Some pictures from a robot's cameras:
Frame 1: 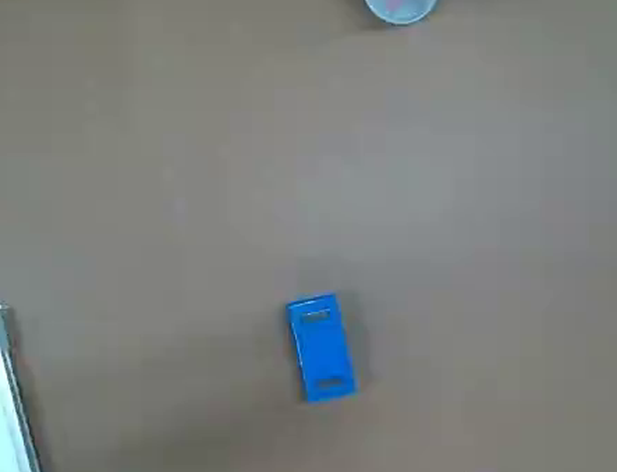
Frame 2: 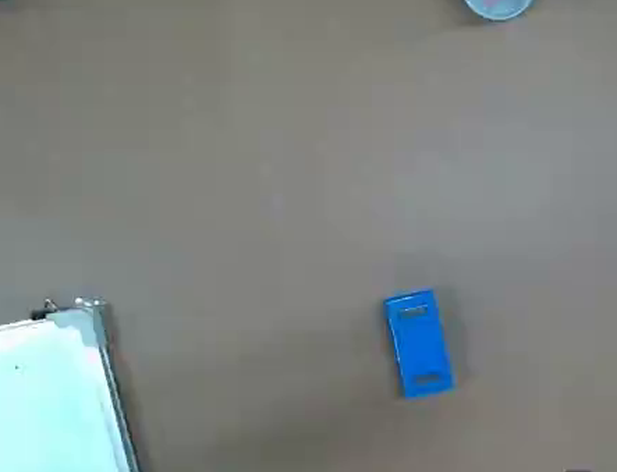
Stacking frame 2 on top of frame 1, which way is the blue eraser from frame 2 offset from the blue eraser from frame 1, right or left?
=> right
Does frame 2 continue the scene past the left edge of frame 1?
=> yes
